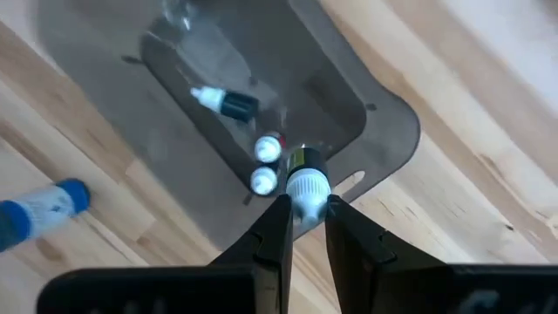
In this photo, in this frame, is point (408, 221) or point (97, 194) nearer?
point (408, 221)

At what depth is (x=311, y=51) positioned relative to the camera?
0.715 ft

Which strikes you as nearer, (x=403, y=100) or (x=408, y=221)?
(x=403, y=100)

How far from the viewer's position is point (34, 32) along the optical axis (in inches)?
9.27

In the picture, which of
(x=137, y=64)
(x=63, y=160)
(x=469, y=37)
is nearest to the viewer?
(x=469, y=37)

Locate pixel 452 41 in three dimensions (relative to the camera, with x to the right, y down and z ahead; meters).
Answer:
(0.125, -0.086, 0.206)

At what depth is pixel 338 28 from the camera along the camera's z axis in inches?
8.35

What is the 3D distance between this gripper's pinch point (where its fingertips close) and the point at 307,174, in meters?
0.012

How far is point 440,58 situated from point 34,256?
417mm

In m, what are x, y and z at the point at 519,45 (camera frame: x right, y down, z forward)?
(0.169, -0.081, 0.201)

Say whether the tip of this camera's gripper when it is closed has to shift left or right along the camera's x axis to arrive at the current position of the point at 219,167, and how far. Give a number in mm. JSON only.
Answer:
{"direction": "left", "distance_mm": 66}

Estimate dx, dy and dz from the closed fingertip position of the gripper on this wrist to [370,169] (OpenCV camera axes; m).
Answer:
(0.061, -0.009, 0.124)

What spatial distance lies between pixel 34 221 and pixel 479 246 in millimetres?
357

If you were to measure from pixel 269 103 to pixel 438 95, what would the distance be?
0.131m

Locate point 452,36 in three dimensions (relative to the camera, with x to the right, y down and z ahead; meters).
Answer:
(0.124, -0.089, 0.205)

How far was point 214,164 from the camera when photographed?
0.806ft

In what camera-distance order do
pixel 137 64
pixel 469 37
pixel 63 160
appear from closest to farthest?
pixel 469 37, pixel 137 64, pixel 63 160

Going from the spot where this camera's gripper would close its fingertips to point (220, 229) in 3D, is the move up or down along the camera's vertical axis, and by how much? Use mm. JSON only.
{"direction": "down", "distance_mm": 47}

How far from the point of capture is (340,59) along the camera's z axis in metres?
0.217

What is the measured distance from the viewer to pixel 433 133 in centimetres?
22.2

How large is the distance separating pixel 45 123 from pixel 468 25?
358mm

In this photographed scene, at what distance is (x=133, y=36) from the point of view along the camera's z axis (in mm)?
228

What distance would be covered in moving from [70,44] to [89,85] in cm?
3.6

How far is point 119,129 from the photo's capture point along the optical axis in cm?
24.7

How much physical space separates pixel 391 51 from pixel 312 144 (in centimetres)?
9.2

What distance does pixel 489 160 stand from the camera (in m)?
0.222

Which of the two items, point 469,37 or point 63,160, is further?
point 63,160
